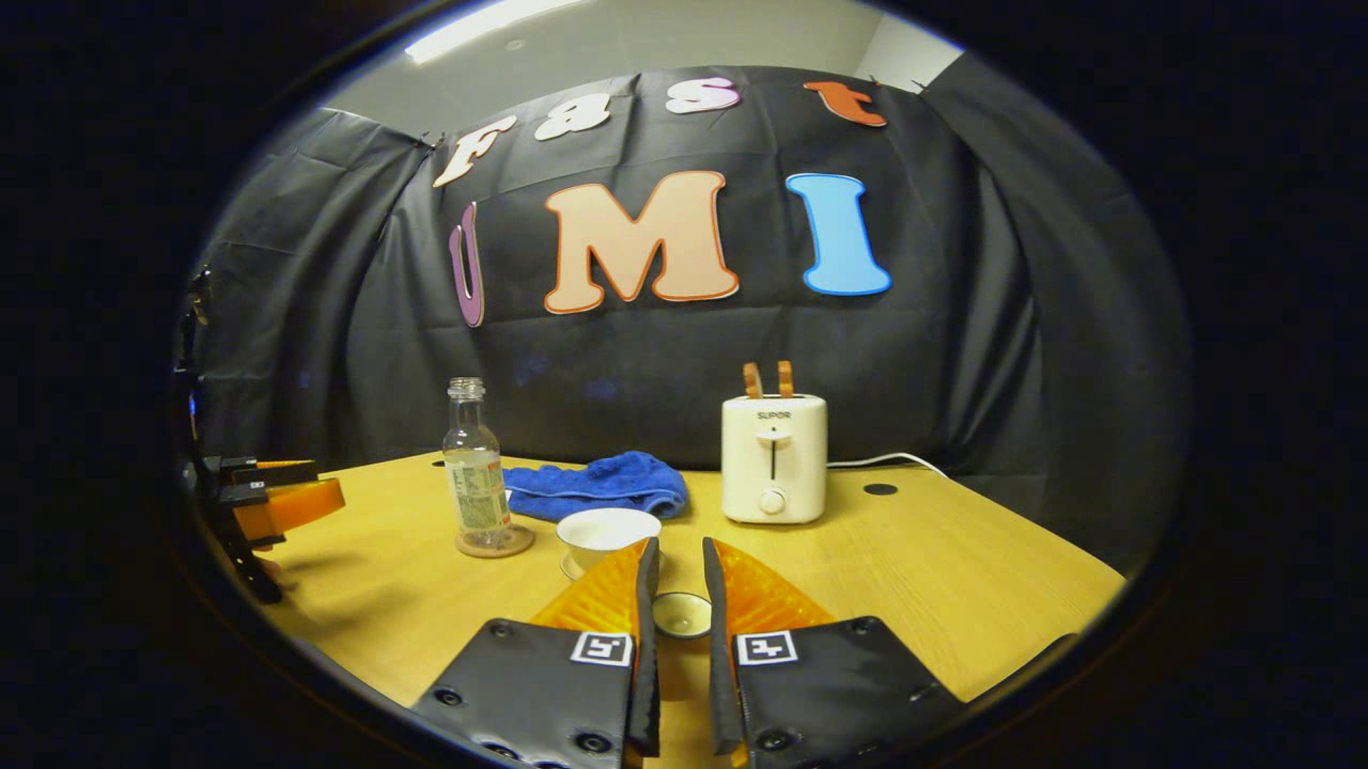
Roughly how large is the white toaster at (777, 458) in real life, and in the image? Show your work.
Physical size ≈ 12.5 cm
Endpoints: (721, 458), (826, 458)
Size in pixels = 826 − 721 = 105 px
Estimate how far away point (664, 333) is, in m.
0.612
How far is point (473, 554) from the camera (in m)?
0.276
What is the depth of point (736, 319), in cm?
58.5
